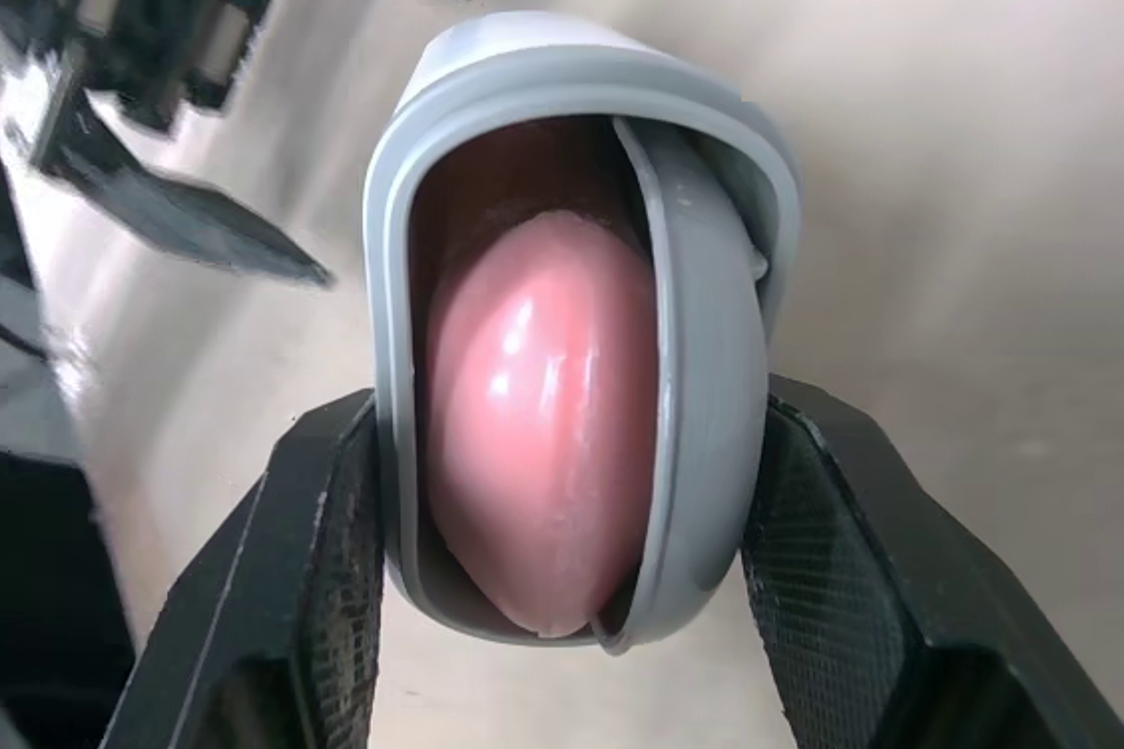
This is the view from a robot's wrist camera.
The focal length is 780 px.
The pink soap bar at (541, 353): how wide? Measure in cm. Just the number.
2.2

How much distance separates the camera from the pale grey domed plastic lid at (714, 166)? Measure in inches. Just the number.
3.2

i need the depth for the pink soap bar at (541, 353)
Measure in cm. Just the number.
6.6

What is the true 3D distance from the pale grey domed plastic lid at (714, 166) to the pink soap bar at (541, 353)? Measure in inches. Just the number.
1.2

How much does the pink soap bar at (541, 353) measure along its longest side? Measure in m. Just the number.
0.039

